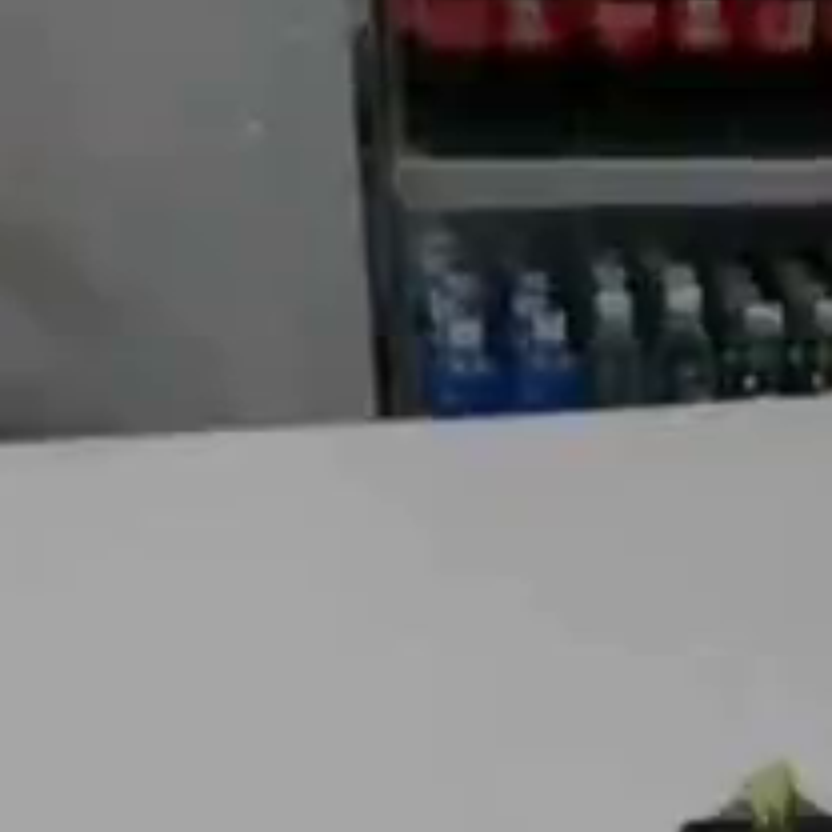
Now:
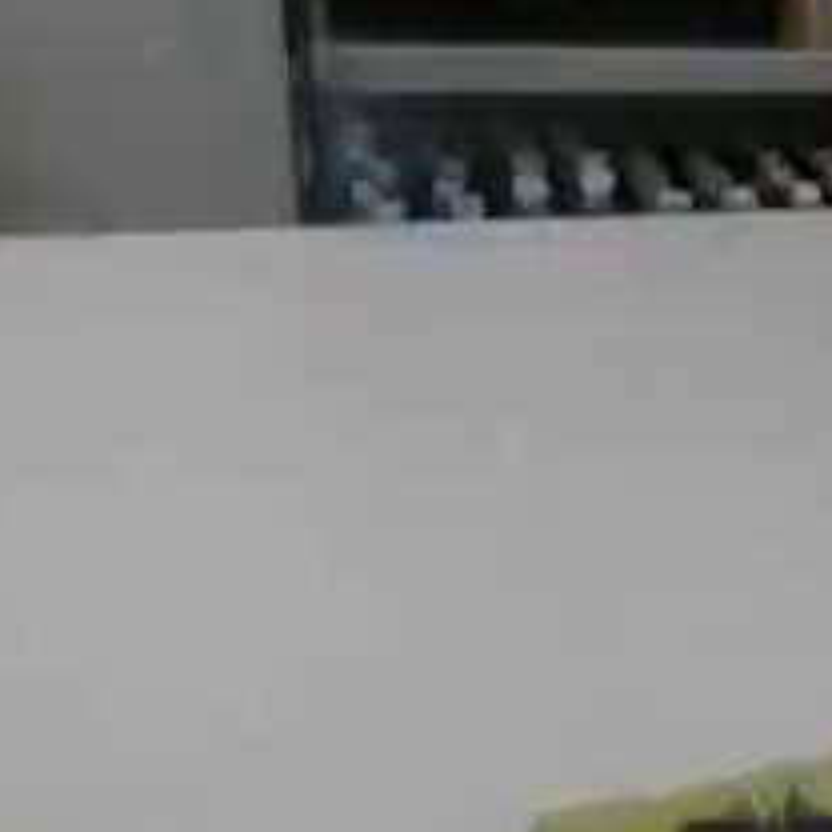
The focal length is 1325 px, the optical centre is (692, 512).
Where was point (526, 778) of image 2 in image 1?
out of view
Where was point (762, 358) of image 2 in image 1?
out of view
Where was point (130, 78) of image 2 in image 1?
[211, 187]
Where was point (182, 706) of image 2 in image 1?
out of view
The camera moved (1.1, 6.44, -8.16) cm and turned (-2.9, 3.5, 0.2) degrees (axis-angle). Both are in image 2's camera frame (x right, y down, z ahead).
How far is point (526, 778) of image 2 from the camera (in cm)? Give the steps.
Same point in image 1: out of view, so can't triangulate
Depth by eye ~ 27.0 cm
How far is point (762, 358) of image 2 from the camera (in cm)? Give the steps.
Same point in image 1: out of view, so can't triangulate
Depth by eye ~ 47.0 cm
